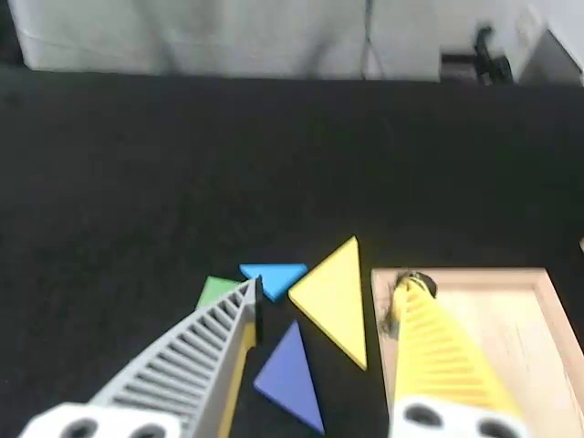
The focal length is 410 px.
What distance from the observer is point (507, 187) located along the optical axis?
0.323 m

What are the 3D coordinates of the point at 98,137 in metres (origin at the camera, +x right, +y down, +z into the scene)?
(-0.164, -0.068, 0.371)

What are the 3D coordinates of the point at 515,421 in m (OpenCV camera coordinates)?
(0.041, 0.036, 0.072)

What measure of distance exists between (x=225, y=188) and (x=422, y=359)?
26.0 centimetres

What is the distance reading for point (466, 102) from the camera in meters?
0.382

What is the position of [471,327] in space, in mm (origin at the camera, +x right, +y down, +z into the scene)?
(119, 71, 262)

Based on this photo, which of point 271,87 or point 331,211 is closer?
point 331,211

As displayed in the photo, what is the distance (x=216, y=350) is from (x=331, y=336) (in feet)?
0.585

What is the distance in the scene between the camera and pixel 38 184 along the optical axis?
1.119 ft

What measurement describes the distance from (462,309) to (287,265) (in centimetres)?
11.6

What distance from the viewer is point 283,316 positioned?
0.268 meters

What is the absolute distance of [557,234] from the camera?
296 mm

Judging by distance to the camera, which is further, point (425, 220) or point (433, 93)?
point (433, 93)

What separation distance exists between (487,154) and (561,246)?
93mm

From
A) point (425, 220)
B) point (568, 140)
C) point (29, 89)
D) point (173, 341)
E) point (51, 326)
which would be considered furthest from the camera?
point (29, 89)

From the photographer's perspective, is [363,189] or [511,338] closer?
[511,338]

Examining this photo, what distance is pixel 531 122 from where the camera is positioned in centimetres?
36.4

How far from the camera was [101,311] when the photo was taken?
274 millimetres

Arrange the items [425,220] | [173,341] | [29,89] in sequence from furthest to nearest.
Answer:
[29,89] > [425,220] > [173,341]

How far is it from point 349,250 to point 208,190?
122 millimetres

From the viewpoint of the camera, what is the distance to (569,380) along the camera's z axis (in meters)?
0.238

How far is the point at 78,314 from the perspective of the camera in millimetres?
274

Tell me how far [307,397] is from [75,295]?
16.8 centimetres
